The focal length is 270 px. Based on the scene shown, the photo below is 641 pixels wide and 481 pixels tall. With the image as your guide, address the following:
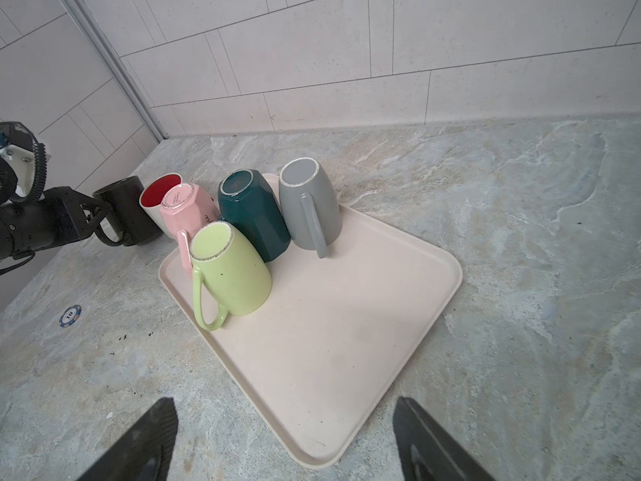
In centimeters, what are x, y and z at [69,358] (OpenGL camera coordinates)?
(-39.4, -17.3, -36.0)

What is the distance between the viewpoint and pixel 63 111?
581mm

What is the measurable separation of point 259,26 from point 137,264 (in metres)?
0.477

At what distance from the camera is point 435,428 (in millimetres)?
74

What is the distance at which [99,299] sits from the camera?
0.424m

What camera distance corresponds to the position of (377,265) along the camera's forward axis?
0.362 meters

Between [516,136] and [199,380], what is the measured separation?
0.559m

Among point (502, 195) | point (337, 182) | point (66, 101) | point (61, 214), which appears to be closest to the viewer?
point (61, 214)

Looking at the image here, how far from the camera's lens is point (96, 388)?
0.323 meters

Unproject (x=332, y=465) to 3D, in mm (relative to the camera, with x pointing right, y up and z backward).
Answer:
(11, -196, -241)

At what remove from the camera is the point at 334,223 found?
38.5cm

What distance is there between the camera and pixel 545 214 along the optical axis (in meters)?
0.371

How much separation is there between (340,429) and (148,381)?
255mm

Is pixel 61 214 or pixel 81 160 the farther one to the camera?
pixel 81 160

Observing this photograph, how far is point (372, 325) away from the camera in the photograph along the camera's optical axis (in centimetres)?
31.4

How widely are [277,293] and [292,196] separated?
12.4 cm

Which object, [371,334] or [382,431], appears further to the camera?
[371,334]
